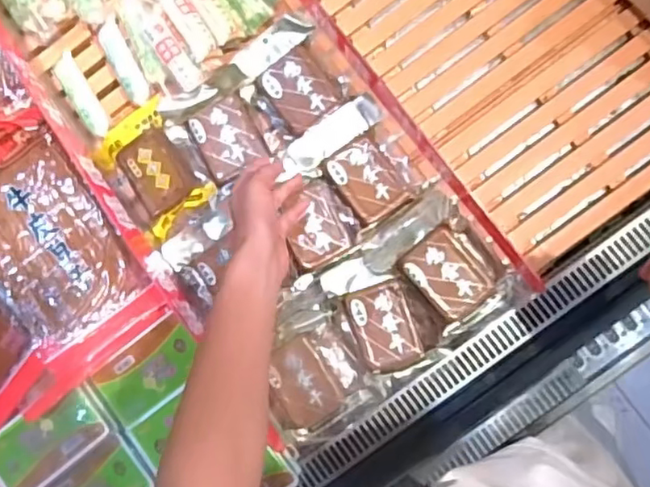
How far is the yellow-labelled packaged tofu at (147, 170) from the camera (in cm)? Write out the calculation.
Endpoints: (124, 117), (197, 208)
Real span ≈ 15.3 cm
Apparent span = √((197 − 124)² + (208 − 117)²) = 117 px
Focal length ≈ 610 px
Distance from the camera = focal length × real span / apparent span = 610 × 15.3 / 117 = 79.8 cm
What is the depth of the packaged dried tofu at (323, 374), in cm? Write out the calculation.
Endpoints: (320, 320), (320, 428)
Real span ≈ 13.5 cm
Apparent span = 428 − 320 = 108 px
Distance from the camera = focal length × real span / apparent span = 610 × 13.5 / 108 = 76.2 cm
